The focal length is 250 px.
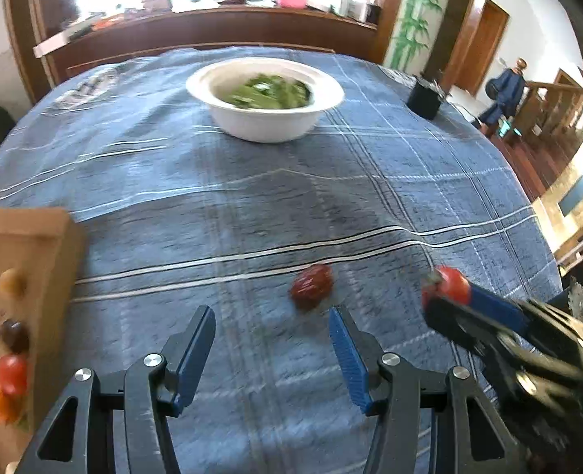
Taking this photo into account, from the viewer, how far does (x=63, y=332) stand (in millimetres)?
112

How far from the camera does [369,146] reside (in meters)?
0.261

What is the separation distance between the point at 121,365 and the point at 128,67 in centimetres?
49.2

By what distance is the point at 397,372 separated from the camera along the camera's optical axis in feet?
0.223

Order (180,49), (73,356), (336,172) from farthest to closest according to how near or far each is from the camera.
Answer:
1. (180,49)
2. (336,172)
3. (73,356)

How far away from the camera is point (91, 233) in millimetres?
156

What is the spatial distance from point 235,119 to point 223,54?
279 millimetres

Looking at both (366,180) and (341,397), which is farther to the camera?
(366,180)

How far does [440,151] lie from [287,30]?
52.4cm

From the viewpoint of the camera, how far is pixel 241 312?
148 mm

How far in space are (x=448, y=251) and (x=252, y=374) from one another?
0.192 m

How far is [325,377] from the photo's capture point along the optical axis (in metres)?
0.133

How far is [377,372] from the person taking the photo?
7.1cm

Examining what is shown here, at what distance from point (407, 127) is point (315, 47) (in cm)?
44.9

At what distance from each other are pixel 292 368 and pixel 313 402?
25mm

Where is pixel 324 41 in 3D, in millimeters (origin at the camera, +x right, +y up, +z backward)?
(102, 530, -533)

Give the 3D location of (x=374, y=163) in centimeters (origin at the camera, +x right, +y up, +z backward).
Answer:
(8.8, 7.7, -24.7)

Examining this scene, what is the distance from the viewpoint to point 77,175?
18.4 cm

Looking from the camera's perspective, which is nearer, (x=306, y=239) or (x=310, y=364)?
(x=310, y=364)

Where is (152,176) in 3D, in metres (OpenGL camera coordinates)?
(-0.120, 0.054, -0.193)

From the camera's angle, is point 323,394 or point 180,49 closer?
point 323,394

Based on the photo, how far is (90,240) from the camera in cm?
15.3

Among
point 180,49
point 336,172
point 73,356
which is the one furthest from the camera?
point 180,49
